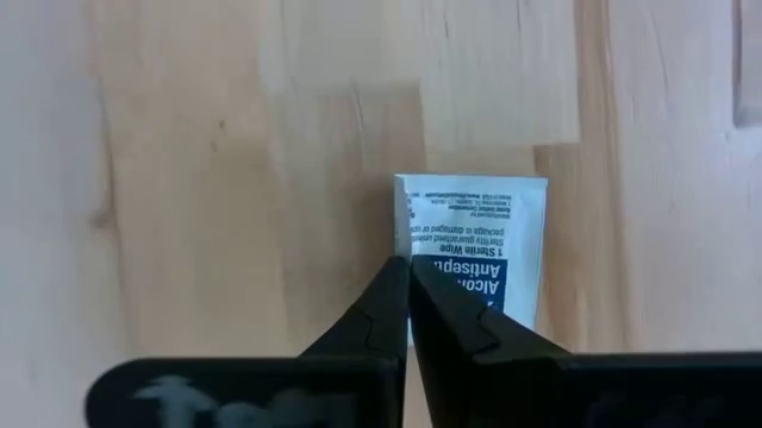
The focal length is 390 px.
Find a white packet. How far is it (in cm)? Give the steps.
Location: (469, 218)
Endpoints: (396, 244), (541, 253)
Size in the image = sqrt((541 - 396)**2 + (253 - 244)**2) = 145 px
Actual size ~ 4.0 cm
Distance = focal length * actual size / size in the image = 390 * 4.0 / 145 = 10.8 cm
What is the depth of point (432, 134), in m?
0.107
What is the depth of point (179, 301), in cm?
11.0
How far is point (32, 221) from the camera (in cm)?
10.8
